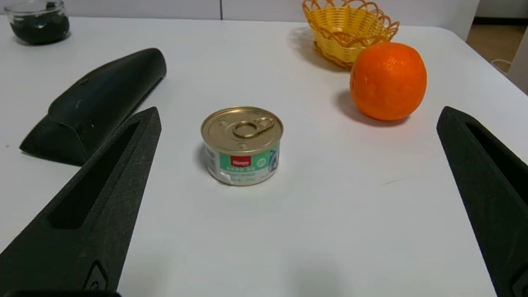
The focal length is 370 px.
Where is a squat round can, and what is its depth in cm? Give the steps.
Location: (242, 129)
Opposite edges: (204, 146), (279, 146)
Size in pixels = 279 - 204 = 75 px
Physical size ≈ 5.8 cm
Depth = focal length * physical size / size in pixels = 370 * 5.8 / 75 = 28.6 cm
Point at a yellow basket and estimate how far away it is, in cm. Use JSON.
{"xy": [349, 23], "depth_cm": 56.4}
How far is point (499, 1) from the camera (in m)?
2.943
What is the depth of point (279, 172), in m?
0.305
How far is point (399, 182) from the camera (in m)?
0.297
